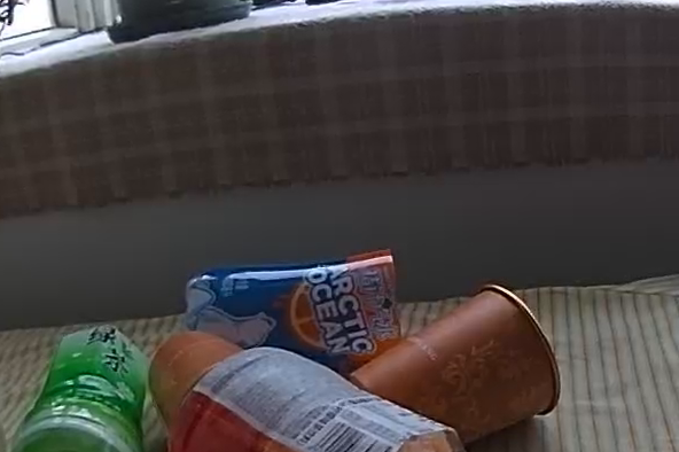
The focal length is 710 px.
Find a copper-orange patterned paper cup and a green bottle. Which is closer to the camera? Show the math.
Copper-orange patterned paper cup: pixel (480, 369), depth ≈ 31.7 cm
Green bottle: pixel (78, 447), depth ≈ 27.8 cm
Compare the depths: 27.8 < 31.7
Answer: green bottle
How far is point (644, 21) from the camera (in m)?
0.494
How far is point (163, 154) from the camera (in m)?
0.548
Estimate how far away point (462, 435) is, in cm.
32.0
